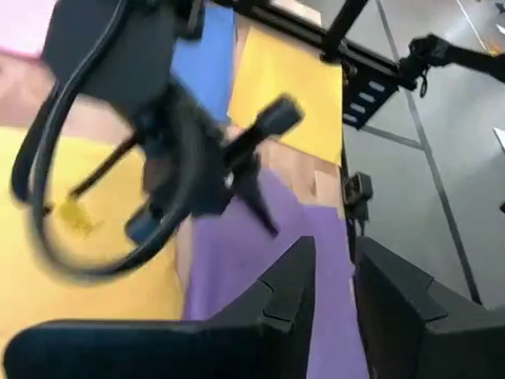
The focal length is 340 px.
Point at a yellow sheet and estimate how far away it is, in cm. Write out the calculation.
Pixel: (280, 68)
Endpoints: (237, 72), (341, 114)
Apparent size = √((341 − 237)² + (114 − 72)²) = 112 px
Physical size ≈ 23.0 cm
Depth = focal length × physical size ÷ apparent size = 340 × 23.0 ÷ 112 = 69.8 cm
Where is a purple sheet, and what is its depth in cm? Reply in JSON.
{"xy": [236, 248], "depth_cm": 45.8}
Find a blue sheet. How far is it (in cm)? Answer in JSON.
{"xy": [203, 59], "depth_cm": 62.0}
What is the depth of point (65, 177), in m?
0.405
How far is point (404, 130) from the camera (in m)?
2.359
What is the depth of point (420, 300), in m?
0.065
